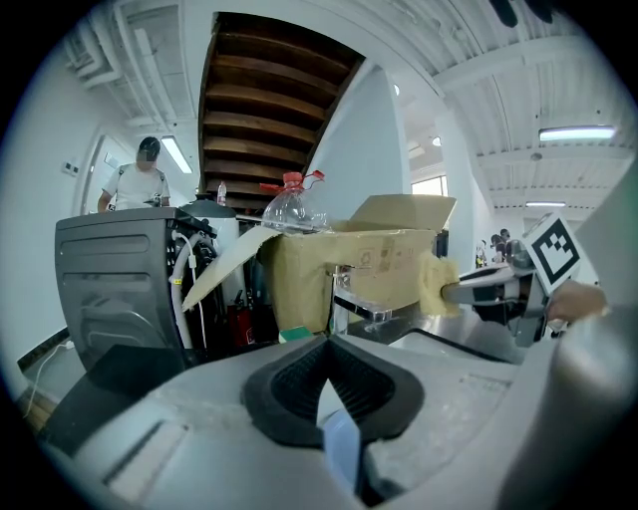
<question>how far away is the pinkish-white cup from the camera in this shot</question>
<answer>I'd need a view that shows the pinkish-white cup, and this one doesn't.</answer>
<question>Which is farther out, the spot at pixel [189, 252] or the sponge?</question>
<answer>the spot at pixel [189, 252]</answer>
